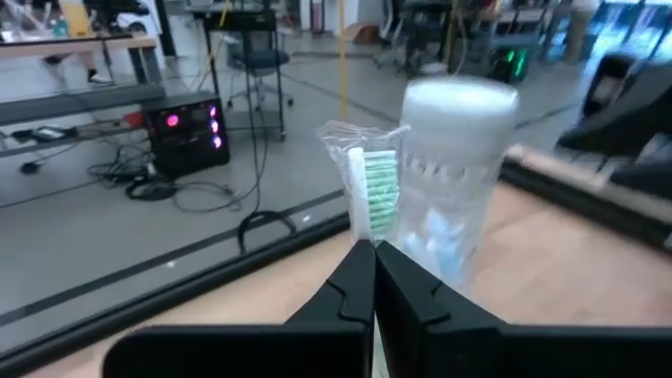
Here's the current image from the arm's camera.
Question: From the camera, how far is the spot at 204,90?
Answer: 2.37 meters

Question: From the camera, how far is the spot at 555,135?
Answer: 2.96 meters

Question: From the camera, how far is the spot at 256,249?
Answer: 0.41 meters

